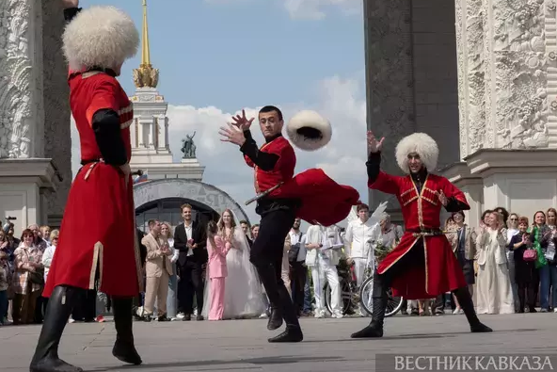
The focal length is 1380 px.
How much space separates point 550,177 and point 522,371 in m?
16.4

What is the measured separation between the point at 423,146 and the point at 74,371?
575cm

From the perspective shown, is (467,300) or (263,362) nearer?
(263,362)

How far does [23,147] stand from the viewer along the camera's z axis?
980 inches

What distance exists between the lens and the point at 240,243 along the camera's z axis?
23157 millimetres

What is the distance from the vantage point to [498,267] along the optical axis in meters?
22.0

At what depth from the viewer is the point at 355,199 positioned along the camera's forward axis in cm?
1268

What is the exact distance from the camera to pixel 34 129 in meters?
25.2

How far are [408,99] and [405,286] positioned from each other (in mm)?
22948

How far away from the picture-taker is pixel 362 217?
2288 cm

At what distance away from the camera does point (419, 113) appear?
1396 inches

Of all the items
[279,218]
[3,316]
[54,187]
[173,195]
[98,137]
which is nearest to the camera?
[98,137]

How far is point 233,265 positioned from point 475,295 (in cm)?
402

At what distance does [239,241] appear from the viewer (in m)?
23.1

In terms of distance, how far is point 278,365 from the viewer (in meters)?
8.65

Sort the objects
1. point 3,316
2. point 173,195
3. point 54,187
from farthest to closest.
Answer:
1. point 173,195
2. point 54,187
3. point 3,316

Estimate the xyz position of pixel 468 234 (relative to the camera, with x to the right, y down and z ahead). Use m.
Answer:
(3.08, 0.78, 22.49)

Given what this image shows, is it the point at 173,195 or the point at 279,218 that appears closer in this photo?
the point at 279,218

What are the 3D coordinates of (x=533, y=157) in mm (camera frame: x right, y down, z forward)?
(4362, -484, 23708)

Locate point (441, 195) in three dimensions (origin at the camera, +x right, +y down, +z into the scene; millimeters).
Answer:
(1516, 87, 12846)

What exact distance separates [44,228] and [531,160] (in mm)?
8339

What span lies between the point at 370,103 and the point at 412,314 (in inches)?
600

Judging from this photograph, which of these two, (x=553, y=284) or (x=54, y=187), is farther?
(x=54, y=187)
